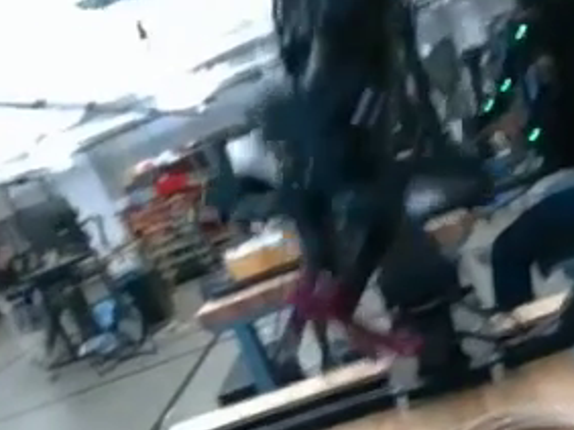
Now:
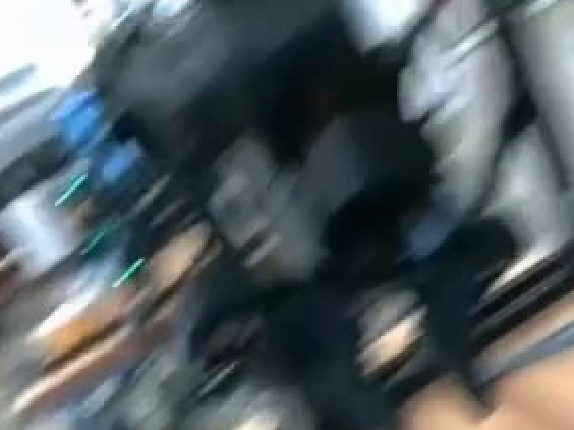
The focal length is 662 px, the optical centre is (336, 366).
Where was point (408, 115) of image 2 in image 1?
moved
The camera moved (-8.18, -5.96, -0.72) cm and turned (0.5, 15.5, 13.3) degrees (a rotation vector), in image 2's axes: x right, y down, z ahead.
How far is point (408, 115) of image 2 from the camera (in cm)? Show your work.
In image 1: it moved, so can't triangulate
Depth by eye: about 29.6 cm
